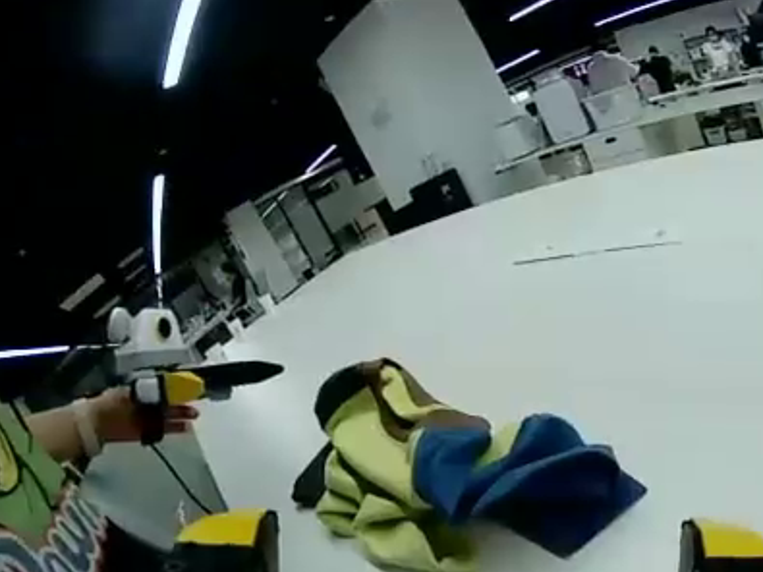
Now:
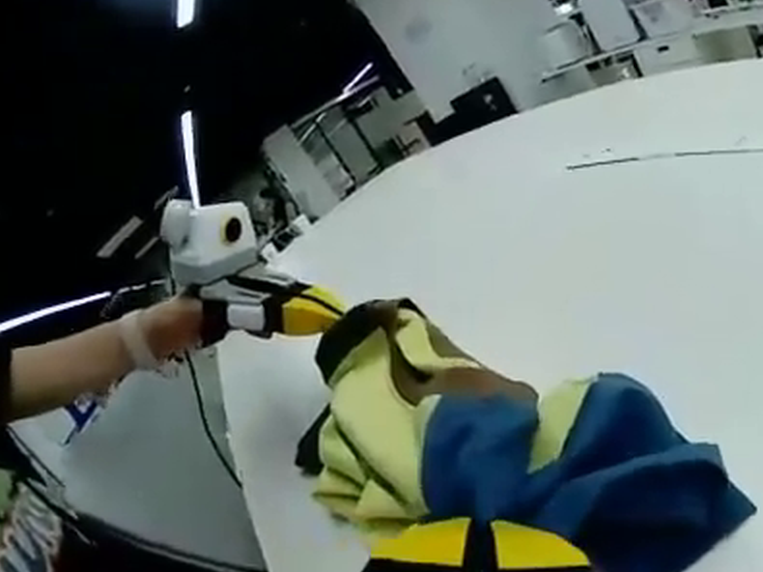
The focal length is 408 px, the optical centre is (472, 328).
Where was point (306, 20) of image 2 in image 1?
[278, 97]
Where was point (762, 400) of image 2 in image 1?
[650, 424]
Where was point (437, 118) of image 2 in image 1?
[396, 206]
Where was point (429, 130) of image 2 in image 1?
[388, 218]
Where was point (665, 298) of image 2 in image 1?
[584, 363]
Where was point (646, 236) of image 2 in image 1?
[573, 319]
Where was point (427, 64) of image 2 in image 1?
[389, 152]
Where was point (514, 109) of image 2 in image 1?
[469, 201]
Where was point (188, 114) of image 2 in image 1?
[160, 178]
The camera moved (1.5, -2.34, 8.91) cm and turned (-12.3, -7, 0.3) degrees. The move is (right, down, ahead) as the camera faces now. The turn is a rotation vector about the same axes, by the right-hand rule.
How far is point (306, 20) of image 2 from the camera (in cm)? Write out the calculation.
Same point in image 1: (278, 97)
Lens distortion: too large to triangulate
Estimated depth ≈ 290.1 cm
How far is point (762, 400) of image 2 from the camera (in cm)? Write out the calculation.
Same point in image 1: (650, 424)
Lens distortion: too large to triangulate
Estimated depth ≈ 15.4 cm
